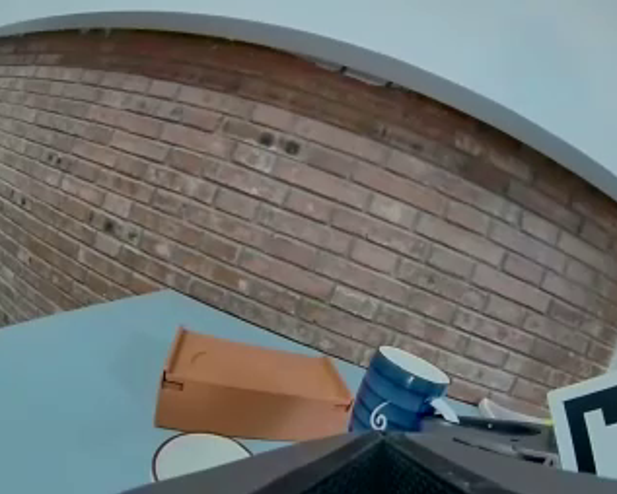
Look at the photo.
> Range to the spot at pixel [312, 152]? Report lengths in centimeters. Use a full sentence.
The distance between the lens and the spot at pixel [312, 152] is 70.6 cm.
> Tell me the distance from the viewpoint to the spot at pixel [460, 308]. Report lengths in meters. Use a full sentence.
From the viewpoint of this photo, the spot at pixel [460, 308] is 0.624 m away.
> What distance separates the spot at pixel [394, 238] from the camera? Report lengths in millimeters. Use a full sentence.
The camera is separated from the spot at pixel [394, 238] by 662 mm.
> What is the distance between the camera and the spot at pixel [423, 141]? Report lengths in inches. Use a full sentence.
The spot at pixel [423, 141] lies at roughly 25.8 in from the camera.
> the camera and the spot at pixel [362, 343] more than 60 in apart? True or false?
false
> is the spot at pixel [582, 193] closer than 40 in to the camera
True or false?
true
